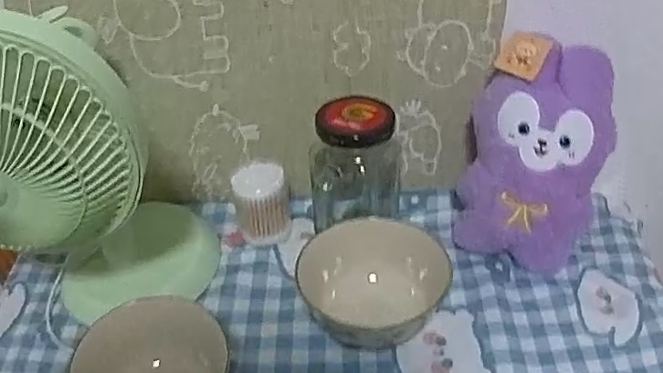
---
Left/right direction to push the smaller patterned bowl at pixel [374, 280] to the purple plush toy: right.
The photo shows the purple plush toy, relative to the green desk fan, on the right.
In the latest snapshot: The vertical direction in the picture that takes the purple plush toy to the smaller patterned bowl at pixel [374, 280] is down.
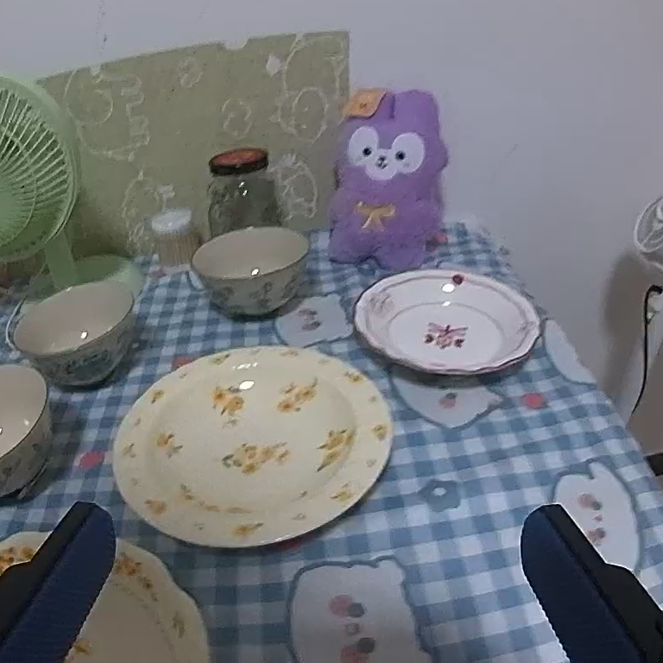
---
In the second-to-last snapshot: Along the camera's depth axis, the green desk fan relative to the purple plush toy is closer.
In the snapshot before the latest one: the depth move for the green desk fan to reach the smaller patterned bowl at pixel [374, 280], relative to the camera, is farther
